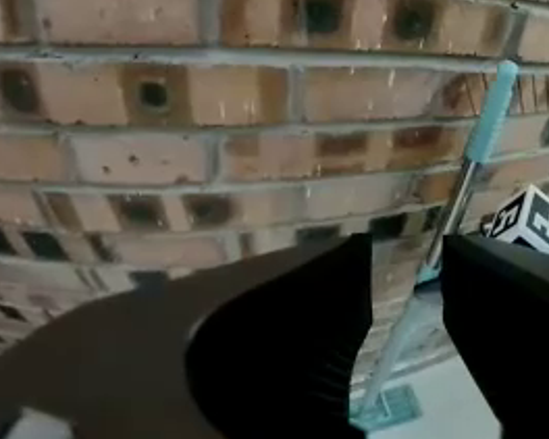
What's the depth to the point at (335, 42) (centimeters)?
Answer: 19.1 centimeters, roughly.
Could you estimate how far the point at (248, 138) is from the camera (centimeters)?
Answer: The depth is 25.3 centimeters.
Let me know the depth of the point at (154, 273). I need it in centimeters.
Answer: Maybe 39.4 centimeters.
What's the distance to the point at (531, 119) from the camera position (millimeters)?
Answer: I'd estimate 257 millimeters.
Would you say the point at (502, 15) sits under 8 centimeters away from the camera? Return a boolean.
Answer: False
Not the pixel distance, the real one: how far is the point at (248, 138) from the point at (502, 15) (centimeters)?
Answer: It's about 23.5 centimeters.
